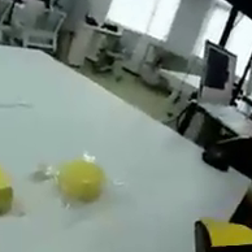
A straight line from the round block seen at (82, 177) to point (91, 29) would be 14.1 ft long.
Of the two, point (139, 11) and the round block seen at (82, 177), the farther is point (139, 11).
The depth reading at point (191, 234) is 1.6 ft.
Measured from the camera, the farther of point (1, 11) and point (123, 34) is point (123, 34).
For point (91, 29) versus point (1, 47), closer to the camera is point (1, 47).
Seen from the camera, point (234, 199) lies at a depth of 2.2 ft.
